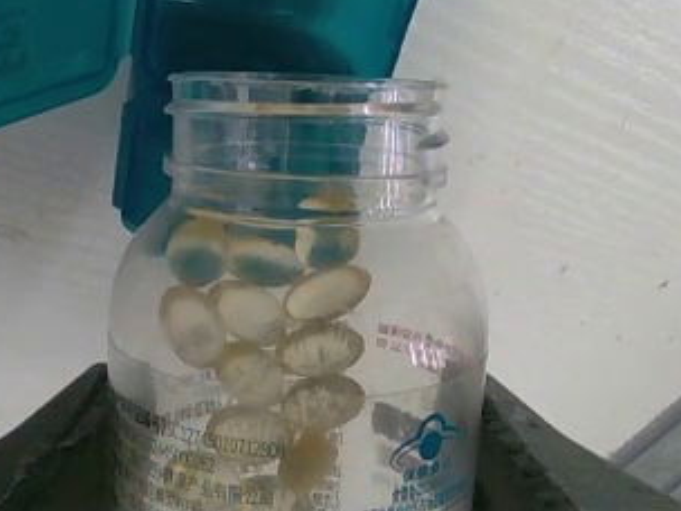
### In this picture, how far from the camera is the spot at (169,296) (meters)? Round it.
It's about 0.10 m away.

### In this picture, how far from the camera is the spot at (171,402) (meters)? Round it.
It's about 0.10 m away.

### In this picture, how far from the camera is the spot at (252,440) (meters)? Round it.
It's about 0.10 m away.

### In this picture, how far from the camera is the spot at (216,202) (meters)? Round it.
It's about 0.10 m away.

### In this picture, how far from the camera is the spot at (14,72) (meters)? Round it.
It's about 0.11 m away.

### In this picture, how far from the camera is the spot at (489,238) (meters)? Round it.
It's about 0.20 m away.

